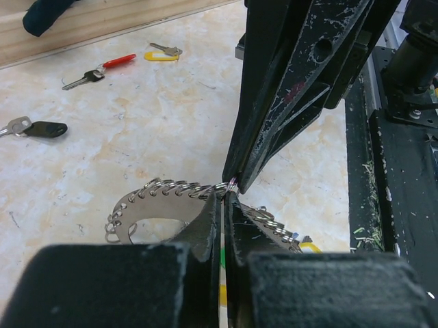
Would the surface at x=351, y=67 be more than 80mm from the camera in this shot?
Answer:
yes
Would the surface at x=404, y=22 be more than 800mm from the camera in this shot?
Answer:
no
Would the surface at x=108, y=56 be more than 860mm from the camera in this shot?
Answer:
no
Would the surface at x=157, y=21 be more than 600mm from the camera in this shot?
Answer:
no
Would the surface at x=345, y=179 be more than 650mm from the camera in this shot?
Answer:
no
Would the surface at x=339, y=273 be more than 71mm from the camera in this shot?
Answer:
no
